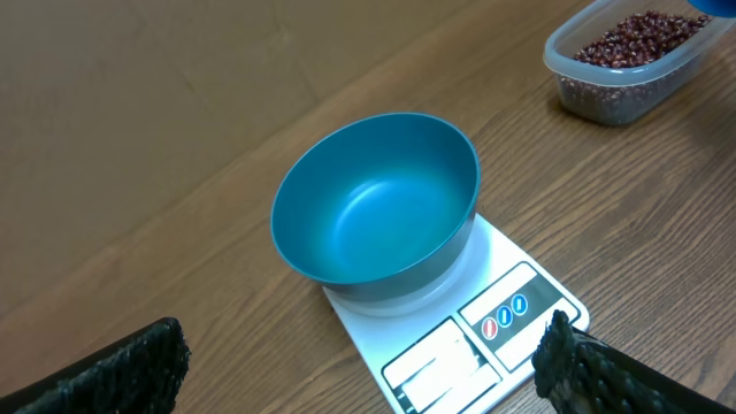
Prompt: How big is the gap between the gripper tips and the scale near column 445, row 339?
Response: 20.3 cm

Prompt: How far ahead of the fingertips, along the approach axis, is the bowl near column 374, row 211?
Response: 24.8 cm

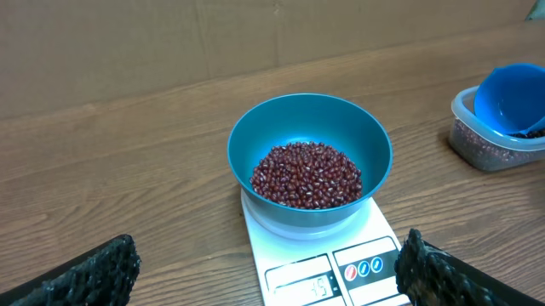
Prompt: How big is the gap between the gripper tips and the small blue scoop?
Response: 42.8 cm

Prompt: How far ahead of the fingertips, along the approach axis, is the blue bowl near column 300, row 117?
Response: 27.3 cm

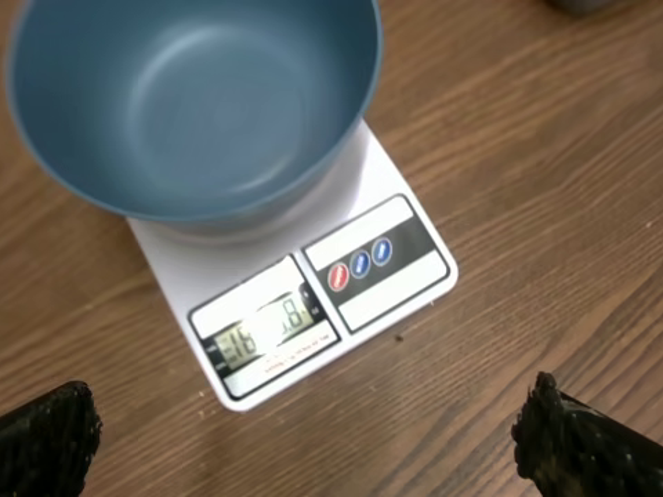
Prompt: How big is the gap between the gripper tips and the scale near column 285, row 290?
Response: 15.9 cm

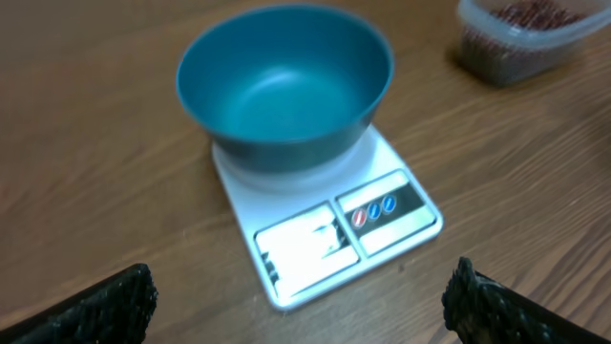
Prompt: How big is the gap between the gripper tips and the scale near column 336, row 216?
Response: 16.2 cm

